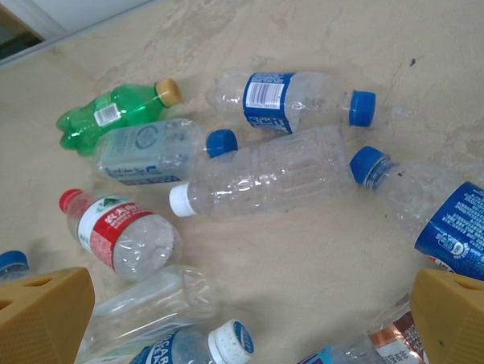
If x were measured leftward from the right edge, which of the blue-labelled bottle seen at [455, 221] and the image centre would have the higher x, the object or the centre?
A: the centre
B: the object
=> A
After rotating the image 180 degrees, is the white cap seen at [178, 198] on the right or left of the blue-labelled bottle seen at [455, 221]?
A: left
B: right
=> B
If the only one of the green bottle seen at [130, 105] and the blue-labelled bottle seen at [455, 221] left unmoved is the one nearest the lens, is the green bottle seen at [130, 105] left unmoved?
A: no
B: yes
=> A
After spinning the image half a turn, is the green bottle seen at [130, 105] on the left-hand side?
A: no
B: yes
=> A
